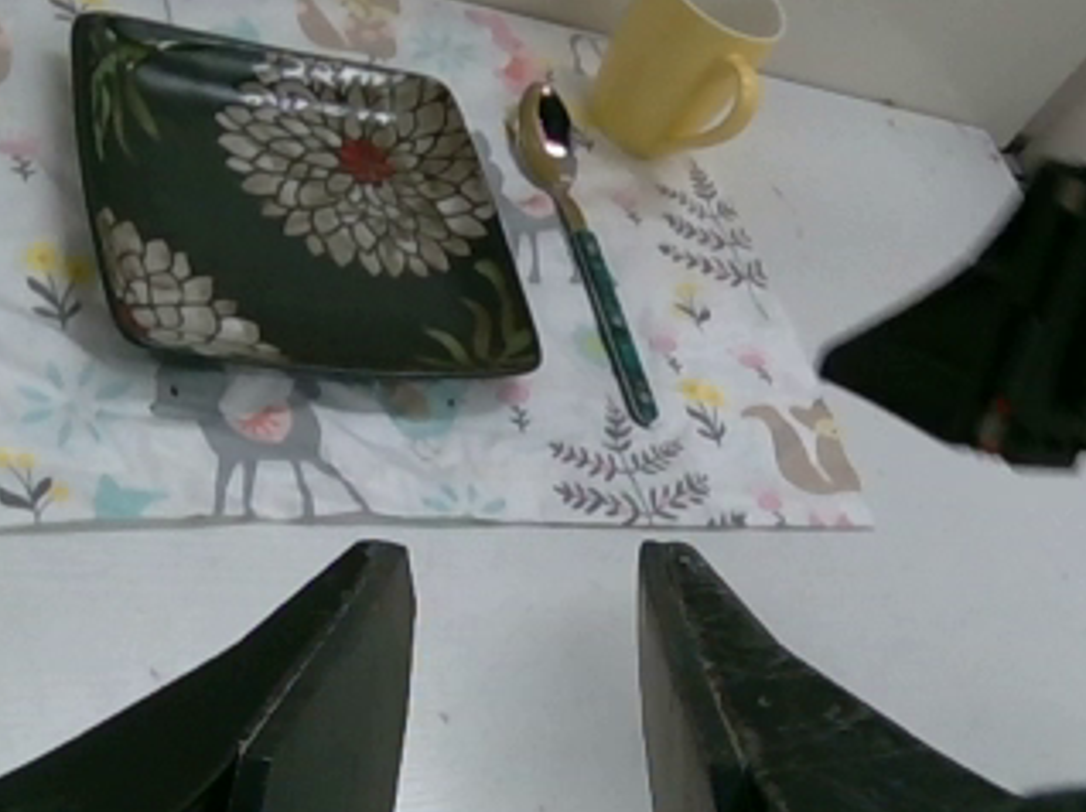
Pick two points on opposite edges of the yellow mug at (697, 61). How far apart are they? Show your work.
Physical size ~ 8.1 cm
Edge pixels: (623, 25), (755, 90)
Size in pixels = sqrt((755 - 623)**2 + (90 - 25)**2) = 147 px
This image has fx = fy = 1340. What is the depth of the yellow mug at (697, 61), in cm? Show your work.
Distance = focal length * physical size / size in pixels = 1340 * 8.1 / 147 = 73.8 cm
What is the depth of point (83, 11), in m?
0.580
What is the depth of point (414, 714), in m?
0.491
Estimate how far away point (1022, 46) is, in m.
0.961
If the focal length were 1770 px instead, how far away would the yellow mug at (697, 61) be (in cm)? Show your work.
Distance = focal length * physical size / size in pixels = 1770 * 8.1 / 147 = 97.5 cm
